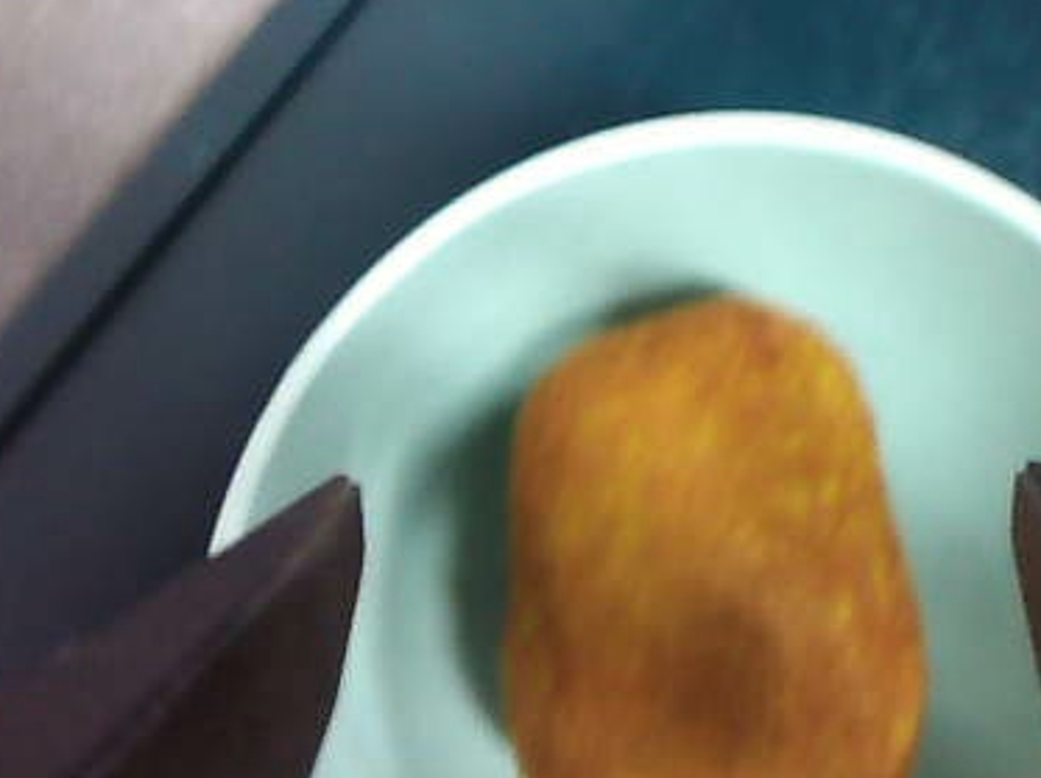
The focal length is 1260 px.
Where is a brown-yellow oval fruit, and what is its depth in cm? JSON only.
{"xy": [713, 620], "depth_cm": 14.9}
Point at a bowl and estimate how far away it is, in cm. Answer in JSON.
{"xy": [1003, 347], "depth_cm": 17.5}
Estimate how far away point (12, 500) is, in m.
0.192
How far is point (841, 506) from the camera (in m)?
0.157
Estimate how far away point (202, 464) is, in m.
0.197
